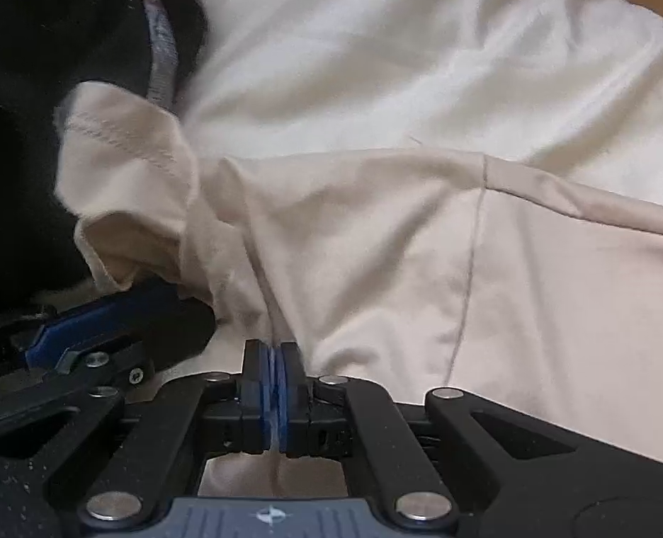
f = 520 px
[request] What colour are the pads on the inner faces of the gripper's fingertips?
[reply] Blue
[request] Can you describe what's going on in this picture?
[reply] A mechanical gripper with its jaws nearly shut is at a piece of wrinkled, stitched clothing. Part of a second gripper is visible at the left, near a hemmed end of the garment. Behind them are more rumpled fabric and a dark area in the upper left corner.
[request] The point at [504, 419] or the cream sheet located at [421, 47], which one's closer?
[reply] point at [504, 419]
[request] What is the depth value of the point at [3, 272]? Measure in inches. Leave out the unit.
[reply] 5.9
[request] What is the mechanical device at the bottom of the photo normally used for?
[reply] Gripping and picking things up
